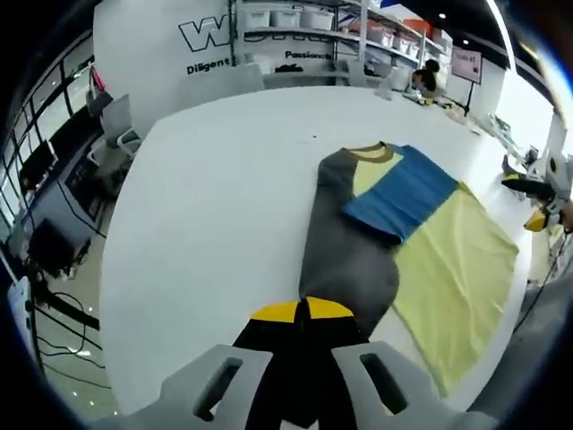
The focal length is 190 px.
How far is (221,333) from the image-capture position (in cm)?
11.1

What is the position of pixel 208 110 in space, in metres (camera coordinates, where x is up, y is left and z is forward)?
(0.242, 0.193, 0.362)

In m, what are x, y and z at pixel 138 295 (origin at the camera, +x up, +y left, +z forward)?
(-0.067, 0.127, 0.109)

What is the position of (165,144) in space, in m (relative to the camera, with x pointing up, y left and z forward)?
(0.116, 0.207, 0.247)

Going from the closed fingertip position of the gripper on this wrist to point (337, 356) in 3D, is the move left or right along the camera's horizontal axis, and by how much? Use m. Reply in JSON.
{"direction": "right", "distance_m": 0.019}

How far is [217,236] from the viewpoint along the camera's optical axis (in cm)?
16.4

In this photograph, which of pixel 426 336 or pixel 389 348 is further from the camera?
pixel 426 336

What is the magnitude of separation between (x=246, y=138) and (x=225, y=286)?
0.240 m

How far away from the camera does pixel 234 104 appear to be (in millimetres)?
407

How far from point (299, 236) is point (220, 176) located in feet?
0.404

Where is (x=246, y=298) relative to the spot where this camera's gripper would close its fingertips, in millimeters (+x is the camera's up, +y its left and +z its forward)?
(-14, 32, 9)

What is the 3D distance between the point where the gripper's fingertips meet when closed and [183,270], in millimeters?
89

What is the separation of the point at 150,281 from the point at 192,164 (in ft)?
0.532

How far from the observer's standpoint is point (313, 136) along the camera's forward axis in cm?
33.9

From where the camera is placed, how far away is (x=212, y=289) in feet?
0.434

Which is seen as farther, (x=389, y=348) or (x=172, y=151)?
(x=172, y=151)

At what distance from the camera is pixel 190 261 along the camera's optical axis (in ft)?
0.470

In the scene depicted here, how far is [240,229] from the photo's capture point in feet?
0.571

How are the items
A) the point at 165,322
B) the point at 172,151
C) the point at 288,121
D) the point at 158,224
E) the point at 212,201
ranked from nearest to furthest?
1. the point at 165,322
2. the point at 158,224
3. the point at 212,201
4. the point at 172,151
5. the point at 288,121

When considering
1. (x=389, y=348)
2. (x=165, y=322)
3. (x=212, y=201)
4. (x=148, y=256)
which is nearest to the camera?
(x=389, y=348)

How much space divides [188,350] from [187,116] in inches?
16.64

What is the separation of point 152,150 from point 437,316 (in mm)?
437

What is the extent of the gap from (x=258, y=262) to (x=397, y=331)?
142 millimetres

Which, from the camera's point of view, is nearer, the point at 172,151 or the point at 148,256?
the point at 148,256

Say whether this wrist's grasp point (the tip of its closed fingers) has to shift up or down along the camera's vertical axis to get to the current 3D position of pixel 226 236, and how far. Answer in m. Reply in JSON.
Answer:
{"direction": "up", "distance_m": 0.031}

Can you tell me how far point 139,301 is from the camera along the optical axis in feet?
0.348

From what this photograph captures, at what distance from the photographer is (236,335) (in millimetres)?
113
